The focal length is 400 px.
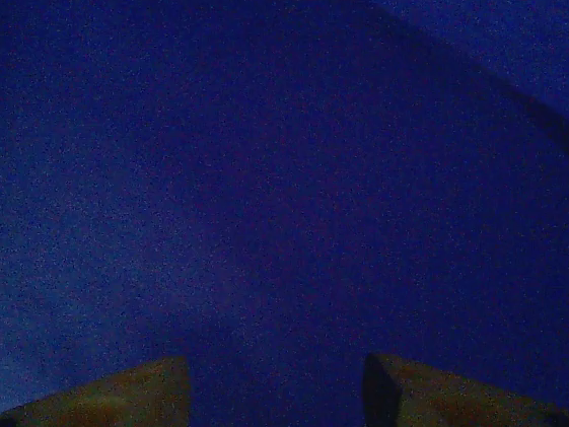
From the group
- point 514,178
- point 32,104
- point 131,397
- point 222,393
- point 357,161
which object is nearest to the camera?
point 131,397

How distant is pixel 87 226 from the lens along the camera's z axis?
0.13 m

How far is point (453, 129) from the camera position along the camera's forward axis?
0.21 metres

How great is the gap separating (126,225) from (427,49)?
0.661 feet

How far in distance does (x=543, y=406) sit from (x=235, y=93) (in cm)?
15.5

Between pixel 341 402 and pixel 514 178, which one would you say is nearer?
pixel 341 402

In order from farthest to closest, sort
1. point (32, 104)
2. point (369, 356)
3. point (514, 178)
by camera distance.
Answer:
point (514, 178) → point (32, 104) → point (369, 356)

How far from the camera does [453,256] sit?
17.0cm

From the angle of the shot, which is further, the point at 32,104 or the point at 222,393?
the point at 32,104

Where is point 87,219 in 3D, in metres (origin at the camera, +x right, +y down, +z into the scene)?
(-0.067, 0.002, 0.132)

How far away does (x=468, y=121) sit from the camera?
218mm

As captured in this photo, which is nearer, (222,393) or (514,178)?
(222,393)

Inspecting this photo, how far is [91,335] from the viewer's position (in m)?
0.12

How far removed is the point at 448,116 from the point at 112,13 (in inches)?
6.88

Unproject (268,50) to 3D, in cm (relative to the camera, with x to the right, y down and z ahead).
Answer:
(-0.8, -8.1, 20.0)

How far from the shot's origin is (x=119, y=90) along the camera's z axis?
0.532 ft

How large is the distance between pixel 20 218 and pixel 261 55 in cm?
13.0

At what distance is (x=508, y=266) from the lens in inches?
6.90

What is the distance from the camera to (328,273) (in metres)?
0.15

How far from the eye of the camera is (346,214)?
0.17 meters

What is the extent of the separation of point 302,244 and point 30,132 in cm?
10.8

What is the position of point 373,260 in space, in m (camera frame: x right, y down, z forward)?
(0.035, 0.018, 0.158)

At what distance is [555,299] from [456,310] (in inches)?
2.02
